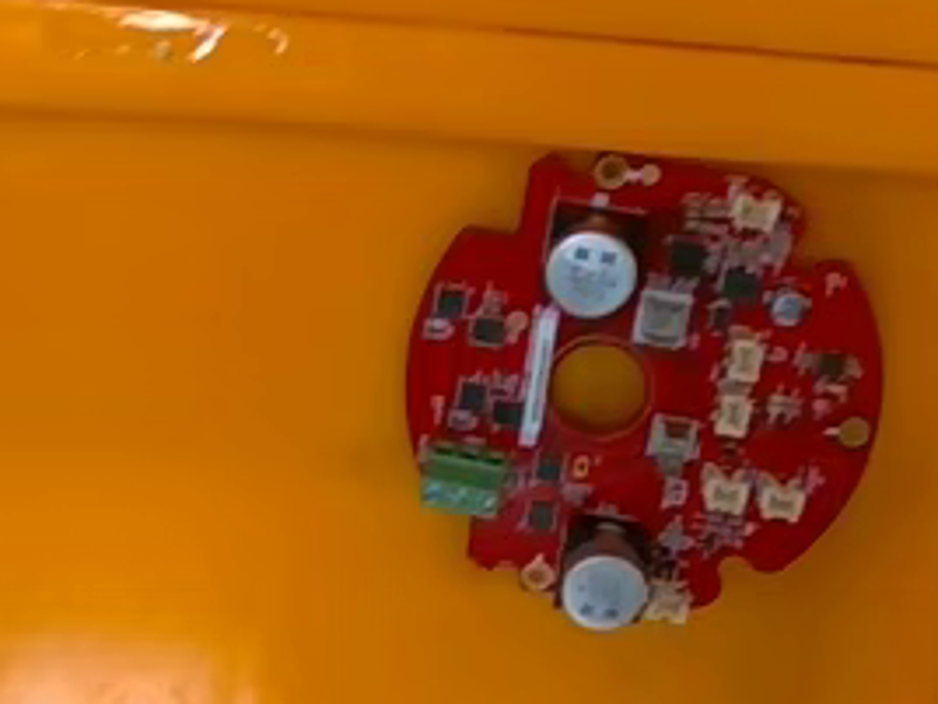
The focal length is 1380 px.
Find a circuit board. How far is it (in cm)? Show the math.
Pixel: (761, 397)
Endpoints: (407, 390), (880, 390)
Span in pixels = 880 - 407 = 473 px
Physical span ≈ 9.1 cm
Distance = focal length · physical span / span in pixels = 1380 · 9.1 / 473 = 26.5 cm
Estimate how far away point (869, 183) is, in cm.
26.5
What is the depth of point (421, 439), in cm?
26.9
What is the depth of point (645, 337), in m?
0.261
